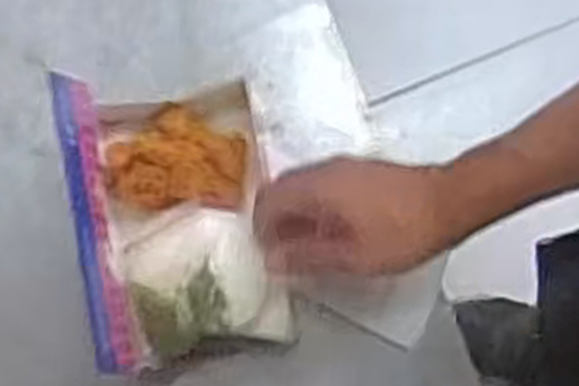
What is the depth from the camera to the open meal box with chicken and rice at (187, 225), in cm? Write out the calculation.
Edges: (61, 72), (118, 375)
True size across the view ≈ 19.6 cm
Apparent size = √((118 − 61)² + (375 − 72)²) = 308 px
Focal length ≈ 1150 px
Distance from the camera = focal length × true size / apparent size = 1150 × 19.6 / 308 = 73.2 cm
